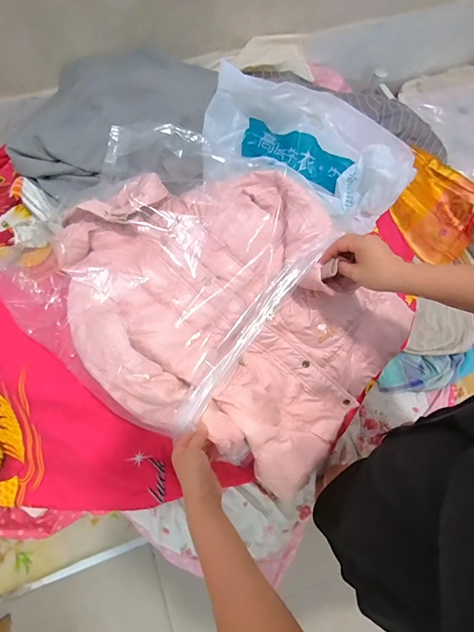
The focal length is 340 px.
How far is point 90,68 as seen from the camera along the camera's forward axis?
992 millimetres

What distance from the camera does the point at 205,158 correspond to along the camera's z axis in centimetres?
73.0

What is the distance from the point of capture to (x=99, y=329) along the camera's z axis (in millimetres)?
568

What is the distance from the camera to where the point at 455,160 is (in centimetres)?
143.5

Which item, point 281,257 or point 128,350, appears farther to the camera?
point 281,257

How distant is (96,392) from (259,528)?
0.444 m

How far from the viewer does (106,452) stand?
659mm

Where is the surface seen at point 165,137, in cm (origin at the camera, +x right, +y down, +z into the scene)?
(-14.8, -37.1, 70.8)

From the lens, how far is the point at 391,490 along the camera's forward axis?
16.52 inches

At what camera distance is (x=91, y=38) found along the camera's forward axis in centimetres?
97.6

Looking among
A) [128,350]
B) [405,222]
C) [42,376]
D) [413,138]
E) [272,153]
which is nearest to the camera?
[128,350]

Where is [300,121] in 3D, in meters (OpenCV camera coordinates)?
(0.143, -0.437, 0.767)

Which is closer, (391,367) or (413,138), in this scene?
(391,367)

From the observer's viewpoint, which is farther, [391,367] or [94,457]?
[391,367]

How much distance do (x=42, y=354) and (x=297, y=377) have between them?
1.563ft

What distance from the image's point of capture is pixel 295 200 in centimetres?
63.7

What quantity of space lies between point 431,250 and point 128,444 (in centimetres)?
108.5

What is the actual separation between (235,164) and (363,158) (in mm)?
273

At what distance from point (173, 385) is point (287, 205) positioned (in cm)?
40.0

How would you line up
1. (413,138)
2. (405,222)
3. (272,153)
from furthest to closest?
(413,138)
(405,222)
(272,153)

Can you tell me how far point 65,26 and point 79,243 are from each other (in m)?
0.728

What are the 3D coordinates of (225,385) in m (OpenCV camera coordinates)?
(-0.020, 0.121, 0.593)

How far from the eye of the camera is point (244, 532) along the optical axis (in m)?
0.706
